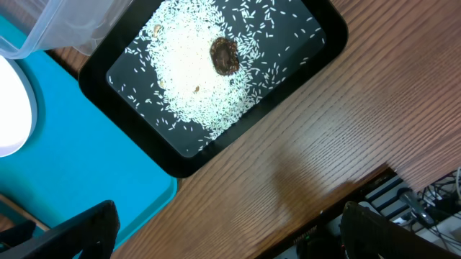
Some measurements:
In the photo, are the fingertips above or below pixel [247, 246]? Above
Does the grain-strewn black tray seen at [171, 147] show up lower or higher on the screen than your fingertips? Higher
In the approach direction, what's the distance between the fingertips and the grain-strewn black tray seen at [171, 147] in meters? 0.228 m
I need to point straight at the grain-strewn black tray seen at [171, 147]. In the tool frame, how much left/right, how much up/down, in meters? Left 0.085 m; down 0.096 m
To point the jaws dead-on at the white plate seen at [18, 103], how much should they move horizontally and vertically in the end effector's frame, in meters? Left 0.307 m; down 0.035 m
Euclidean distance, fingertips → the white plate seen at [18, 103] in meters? 0.395 m
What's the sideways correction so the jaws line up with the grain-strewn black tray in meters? Left 0.085 m
